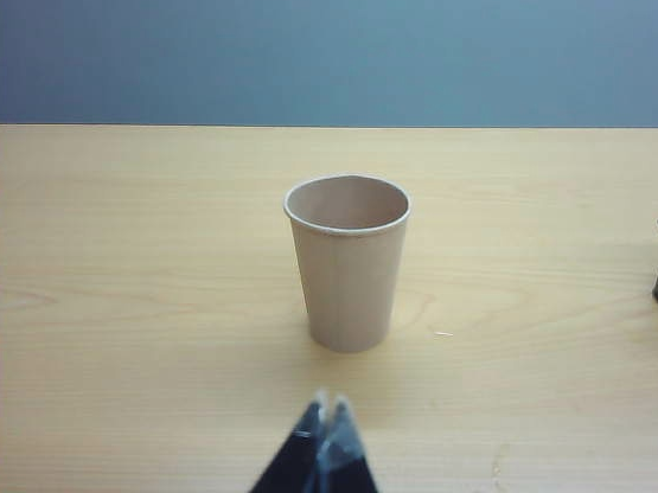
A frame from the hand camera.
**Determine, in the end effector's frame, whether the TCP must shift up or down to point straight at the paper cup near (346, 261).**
Down.

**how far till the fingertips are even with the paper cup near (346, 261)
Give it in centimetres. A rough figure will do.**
18 cm.

